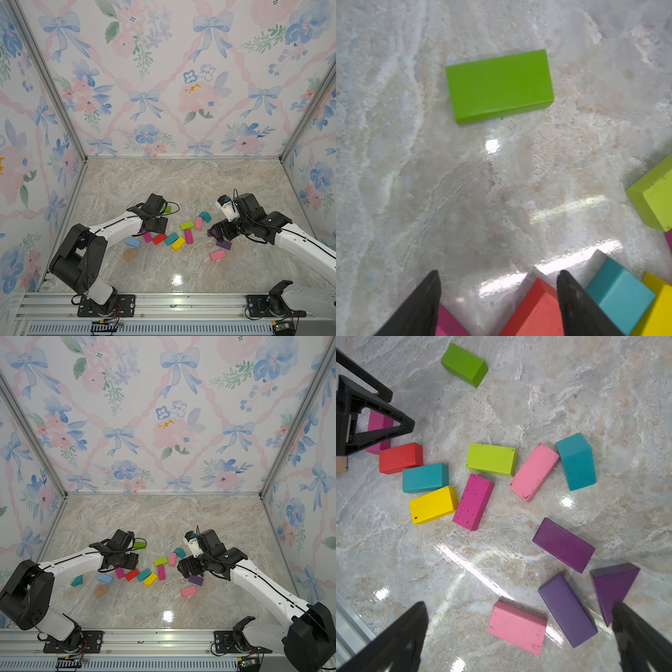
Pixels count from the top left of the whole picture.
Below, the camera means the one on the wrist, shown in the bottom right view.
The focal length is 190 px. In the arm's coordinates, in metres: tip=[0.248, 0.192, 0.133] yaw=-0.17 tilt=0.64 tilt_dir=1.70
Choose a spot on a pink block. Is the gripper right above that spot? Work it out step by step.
Pink block: at (516, 626)
Where the gripper would land: (546, 568)
Gap right in the image: about -0.029 m
Gap up in the image: about -0.054 m
Image right, in the arm's axes = (cos(yaw), sin(yaw)) = (cos(-0.17), sin(-0.17)) = (0.986, -0.169)
Image up, in the arm's axes = (-sin(yaw), cos(yaw)) = (0.169, 0.986)
Move = gap right * image right + gap up * image up = -0.029 * (0.986, -0.169) + (-0.054) * (0.169, 0.986) = (-0.038, -0.048) m
Target = tip + move = (0.248, 0.192) + (-0.038, -0.048) = (0.210, 0.144) m
Distance to move = sqrt((-0.038)^2 + (-0.048)^2) = 0.061 m
Lined up (within 0.02 m)? 0.061 >= 0.02, so no
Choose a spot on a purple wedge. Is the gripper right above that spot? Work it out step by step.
Purple wedge: at (613, 586)
Where the gripper would land: (546, 568)
Gap right in the image: about 0.063 m
Gap up in the image: about -0.006 m
Image right, in the arm's axes = (cos(yaw), sin(yaw)) = (cos(-0.17), sin(-0.17)) = (0.986, -0.169)
Image up, in the arm's axes = (-sin(yaw), cos(yaw)) = (0.169, 0.986)
Move = gap right * image right + gap up * image up = 0.063 * (0.986, -0.169) + (-0.006) * (0.169, 0.986) = (0.061, -0.017) m
Target = tip + move = (0.248, 0.192) + (0.061, -0.017) = (0.309, 0.175) m
Distance to move = sqrt(0.061^2 + (-0.017)^2) = 0.063 m
Lined up (within 0.02 m)? 0.063 >= 0.02, so no
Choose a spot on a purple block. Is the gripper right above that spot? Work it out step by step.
Purple block: at (567, 609)
Where the gripper would land: (546, 568)
Gap right in the image: about 0.022 m
Gap up in the image: about -0.034 m
Image right, in the arm's axes = (cos(yaw), sin(yaw)) = (cos(-0.17), sin(-0.17)) = (0.986, -0.169)
Image up, in the arm's axes = (-sin(yaw), cos(yaw)) = (0.169, 0.986)
Move = gap right * image right + gap up * image up = 0.022 * (0.986, -0.169) + (-0.034) * (0.169, 0.986) = (0.016, -0.037) m
Target = tip + move = (0.248, 0.192) + (0.016, -0.037) = (0.264, 0.155) m
Distance to move = sqrt(0.016^2 + (-0.037)^2) = 0.040 m
Lined up (within 0.02 m)? 0.040 >= 0.02, so no
